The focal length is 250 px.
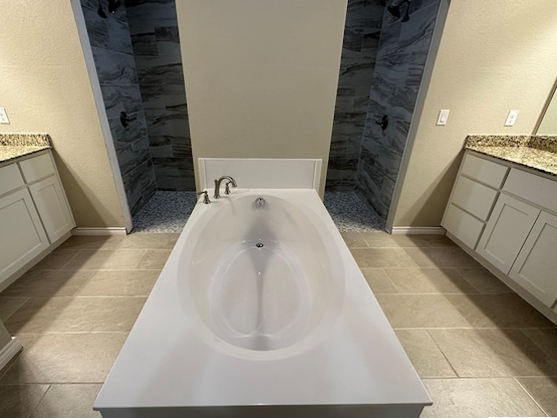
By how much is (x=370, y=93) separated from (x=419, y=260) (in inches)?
76.3

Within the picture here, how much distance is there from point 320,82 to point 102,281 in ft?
6.98

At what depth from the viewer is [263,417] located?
2.29 feet

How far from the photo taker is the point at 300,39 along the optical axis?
173 centimetres

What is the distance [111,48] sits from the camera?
2.27m

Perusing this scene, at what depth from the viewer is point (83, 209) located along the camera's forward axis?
217 cm

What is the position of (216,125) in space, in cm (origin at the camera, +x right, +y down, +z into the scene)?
(-49, -64, 191)

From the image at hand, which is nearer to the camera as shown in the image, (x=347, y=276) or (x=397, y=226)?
(x=347, y=276)

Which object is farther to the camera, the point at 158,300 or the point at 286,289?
the point at 286,289

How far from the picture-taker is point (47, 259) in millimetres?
1912

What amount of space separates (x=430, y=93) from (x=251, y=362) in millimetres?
2168

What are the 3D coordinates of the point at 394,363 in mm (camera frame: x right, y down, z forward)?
(355, 476, 810)

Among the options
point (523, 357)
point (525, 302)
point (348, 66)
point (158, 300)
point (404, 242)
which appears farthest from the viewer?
point (348, 66)

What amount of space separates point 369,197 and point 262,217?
1.58 meters

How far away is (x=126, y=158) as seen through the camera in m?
2.53

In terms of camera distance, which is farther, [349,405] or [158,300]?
[158,300]

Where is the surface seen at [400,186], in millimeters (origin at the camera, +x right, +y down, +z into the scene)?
(1074, -199, 2329)

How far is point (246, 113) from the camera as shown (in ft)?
6.23

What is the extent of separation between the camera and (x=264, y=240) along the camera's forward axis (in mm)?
2019

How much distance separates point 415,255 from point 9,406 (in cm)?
265

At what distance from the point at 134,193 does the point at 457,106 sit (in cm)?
308

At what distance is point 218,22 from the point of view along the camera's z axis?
1640 mm

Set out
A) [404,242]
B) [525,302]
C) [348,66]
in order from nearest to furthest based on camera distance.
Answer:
[525,302], [404,242], [348,66]
